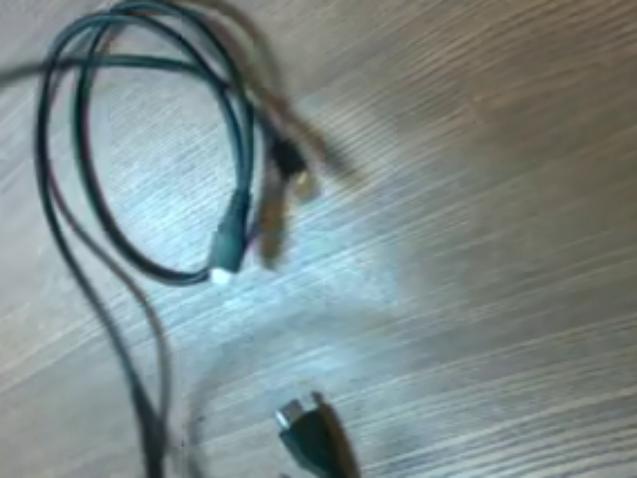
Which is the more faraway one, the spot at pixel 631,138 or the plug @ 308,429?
the plug @ 308,429
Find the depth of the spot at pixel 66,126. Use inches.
16.6 in
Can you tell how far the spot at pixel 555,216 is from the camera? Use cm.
28.4 cm
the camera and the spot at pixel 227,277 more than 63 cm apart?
no
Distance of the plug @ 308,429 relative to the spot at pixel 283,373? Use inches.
1.2 in
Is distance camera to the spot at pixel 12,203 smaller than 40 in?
yes
